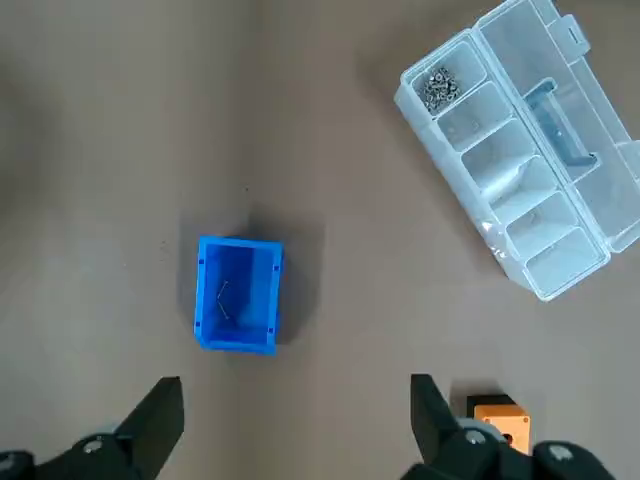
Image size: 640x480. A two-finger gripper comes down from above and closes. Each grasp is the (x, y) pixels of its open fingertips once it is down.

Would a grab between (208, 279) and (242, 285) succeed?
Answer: No

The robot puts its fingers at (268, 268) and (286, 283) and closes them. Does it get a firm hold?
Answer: No

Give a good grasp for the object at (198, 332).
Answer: [[260, 306], [290, 304]]

